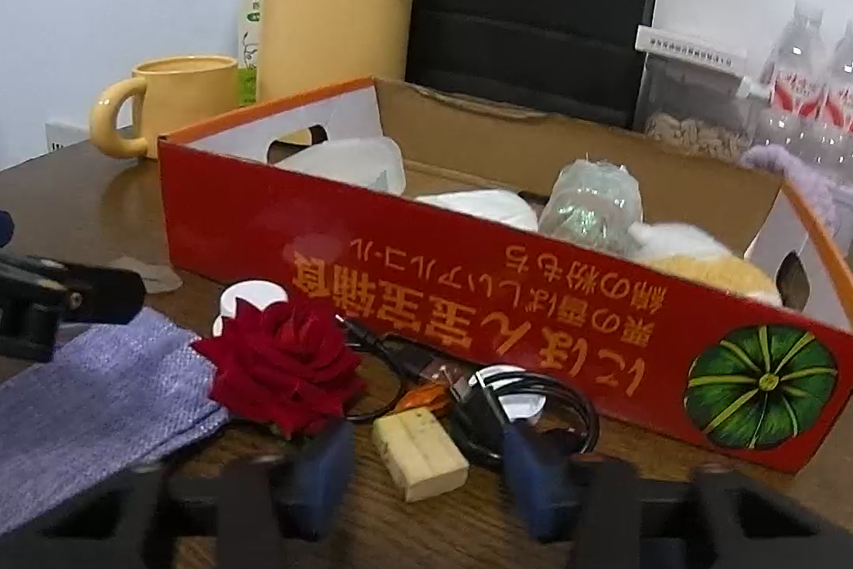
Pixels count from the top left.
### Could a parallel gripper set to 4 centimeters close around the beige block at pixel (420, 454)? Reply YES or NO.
YES

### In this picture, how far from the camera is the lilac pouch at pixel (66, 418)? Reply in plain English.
Roughly 17.9 centimeters from the viewpoint.

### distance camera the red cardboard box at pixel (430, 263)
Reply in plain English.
It's about 22.2 centimeters away.

